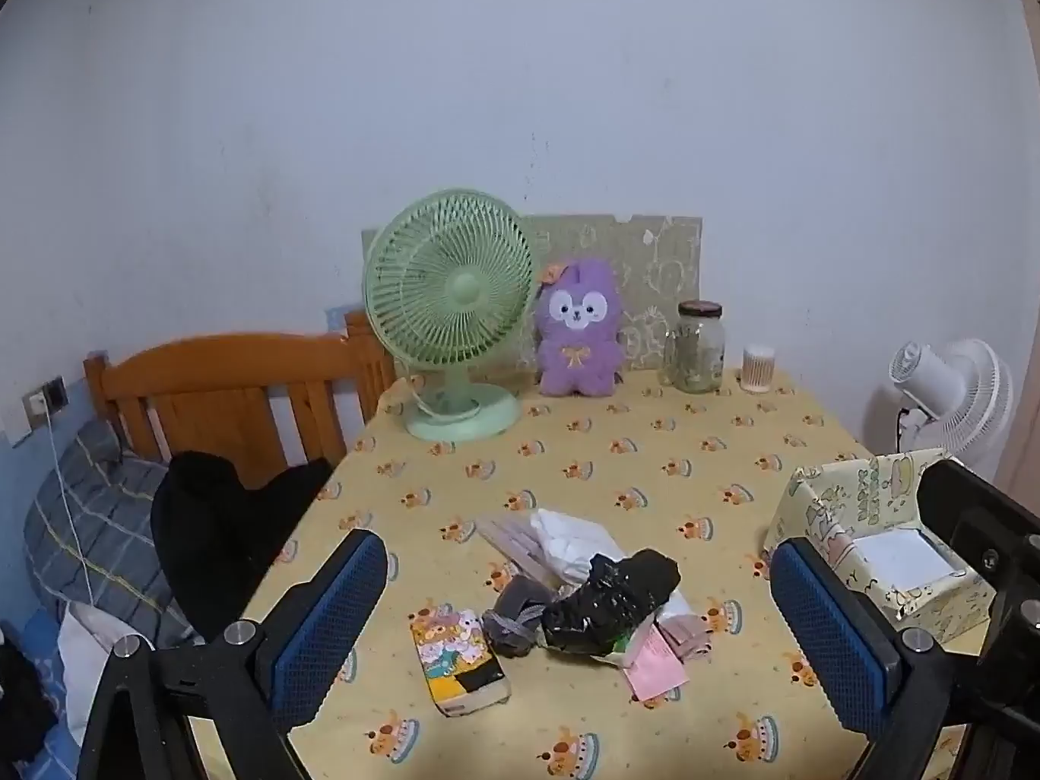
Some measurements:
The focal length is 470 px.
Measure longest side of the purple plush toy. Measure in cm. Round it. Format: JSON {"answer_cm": 22}
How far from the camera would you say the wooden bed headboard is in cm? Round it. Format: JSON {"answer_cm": 78}
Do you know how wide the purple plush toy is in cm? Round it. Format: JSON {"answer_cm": 13}
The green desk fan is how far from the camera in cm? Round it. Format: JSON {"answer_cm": 49}
